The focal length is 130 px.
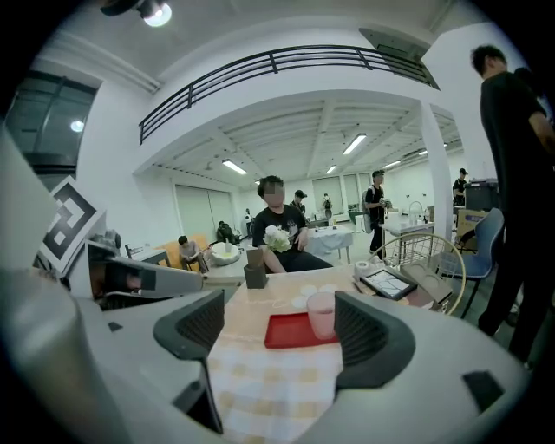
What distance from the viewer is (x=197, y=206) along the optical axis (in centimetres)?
362.6

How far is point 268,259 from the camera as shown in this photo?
0.92 meters

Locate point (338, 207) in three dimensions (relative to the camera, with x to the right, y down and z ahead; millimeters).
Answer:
(2457, -737, 5017)

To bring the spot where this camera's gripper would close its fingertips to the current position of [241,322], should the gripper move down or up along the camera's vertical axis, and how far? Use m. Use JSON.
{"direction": "down", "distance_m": 0.241}

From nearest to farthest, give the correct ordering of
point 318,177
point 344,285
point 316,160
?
point 344,285, point 316,160, point 318,177

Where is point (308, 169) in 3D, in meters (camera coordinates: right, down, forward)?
(1.185, -2.220, 4.852)

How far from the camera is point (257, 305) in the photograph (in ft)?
1.36

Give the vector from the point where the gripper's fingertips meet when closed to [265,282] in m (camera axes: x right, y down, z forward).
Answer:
(-0.048, 0.197, 0.445)

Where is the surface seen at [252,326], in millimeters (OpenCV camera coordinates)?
(-73, 290, 319)

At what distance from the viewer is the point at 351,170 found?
4870mm

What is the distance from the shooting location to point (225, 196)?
5.09m

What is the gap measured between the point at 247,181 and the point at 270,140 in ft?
9.31

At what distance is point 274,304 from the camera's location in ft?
1.34

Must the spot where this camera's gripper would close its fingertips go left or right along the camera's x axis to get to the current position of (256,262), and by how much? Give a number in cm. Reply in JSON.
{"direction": "left", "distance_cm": 9.1}

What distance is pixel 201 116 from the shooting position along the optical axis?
1349mm

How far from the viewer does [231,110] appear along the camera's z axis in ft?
4.22

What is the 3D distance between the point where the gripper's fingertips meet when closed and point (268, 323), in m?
0.29

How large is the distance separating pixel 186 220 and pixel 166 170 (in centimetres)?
140.9

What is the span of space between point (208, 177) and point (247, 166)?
1384mm

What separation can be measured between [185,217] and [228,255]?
5.283 ft

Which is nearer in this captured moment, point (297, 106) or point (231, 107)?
point (231, 107)

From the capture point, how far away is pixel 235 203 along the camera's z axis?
5239 mm

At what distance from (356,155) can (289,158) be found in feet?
8.56

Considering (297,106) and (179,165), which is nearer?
(297,106)

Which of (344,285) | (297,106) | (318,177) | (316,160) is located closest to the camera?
(344,285)

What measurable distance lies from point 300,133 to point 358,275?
123.62 inches

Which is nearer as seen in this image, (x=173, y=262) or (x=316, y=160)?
(x=173, y=262)
